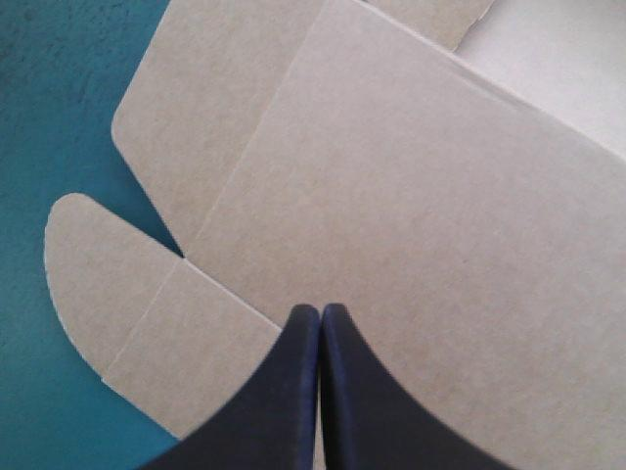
(1) Can you tell how far the teal-green cover at (58, 78) is from the camera?
Solution: 357 millimetres, roughly.
(2) Which is the more distant of point (182, 406) and point (42, 90)?
Solution: Point (42, 90) lies farther out.
(3) Is it more than 50 millimetres from the camera to point (409, 430)?
Solution: Yes.
(4) Out of point (14, 158) and point (185, 453), which one is the farther away?
Solution: I'd go with point (14, 158).
(5) what is distance of point (26, 378) to the camera
Solution: Looks like 316 millimetres.
(6) So is point (360, 399) further from the camera than 100 millimetres, would you say?
Solution: No.
